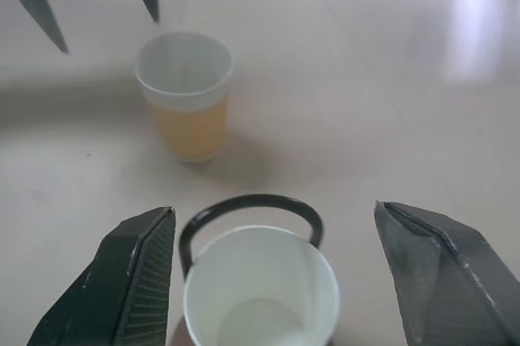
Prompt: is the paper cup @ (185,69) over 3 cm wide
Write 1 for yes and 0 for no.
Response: 1

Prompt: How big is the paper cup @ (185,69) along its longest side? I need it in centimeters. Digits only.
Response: 9.5

